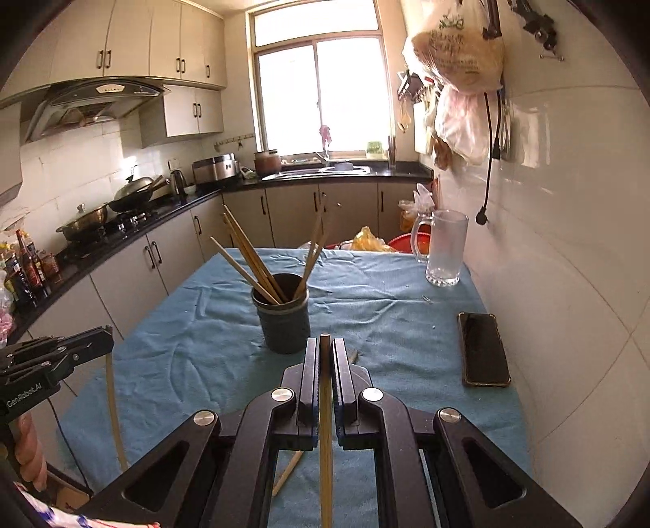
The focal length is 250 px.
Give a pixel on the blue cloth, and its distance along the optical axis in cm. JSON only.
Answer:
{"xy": [195, 349], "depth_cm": 38.3}

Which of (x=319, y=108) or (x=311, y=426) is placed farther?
(x=319, y=108)

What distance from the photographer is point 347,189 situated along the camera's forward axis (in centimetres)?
145.3

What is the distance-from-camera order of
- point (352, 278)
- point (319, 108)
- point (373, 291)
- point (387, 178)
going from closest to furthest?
point (373, 291)
point (352, 278)
point (387, 178)
point (319, 108)

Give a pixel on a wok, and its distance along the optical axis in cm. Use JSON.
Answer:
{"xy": [132, 197], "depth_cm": 106.5}

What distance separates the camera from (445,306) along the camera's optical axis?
17.19 inches

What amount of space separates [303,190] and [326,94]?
100.9cm

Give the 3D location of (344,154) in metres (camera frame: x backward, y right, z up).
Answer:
(-1.915, 0.198, 1.065)

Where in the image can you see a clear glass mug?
(445, 248)

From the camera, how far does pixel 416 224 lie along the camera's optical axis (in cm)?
49.8

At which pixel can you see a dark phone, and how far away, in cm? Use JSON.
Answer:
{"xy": [484, 349], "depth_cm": 31.9}

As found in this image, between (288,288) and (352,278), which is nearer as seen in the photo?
(288,288)

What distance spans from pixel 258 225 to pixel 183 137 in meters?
1.012

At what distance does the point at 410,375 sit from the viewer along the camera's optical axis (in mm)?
317

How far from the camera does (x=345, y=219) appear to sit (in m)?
1.561

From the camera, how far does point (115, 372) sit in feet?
1.045

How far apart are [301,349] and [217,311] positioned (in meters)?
0.209

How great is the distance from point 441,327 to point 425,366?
0.095 m

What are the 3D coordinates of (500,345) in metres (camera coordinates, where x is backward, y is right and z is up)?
(-0.315, 0.289, -0.105)

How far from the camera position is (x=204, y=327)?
1.420ft

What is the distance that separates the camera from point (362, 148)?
185.8 centimetres
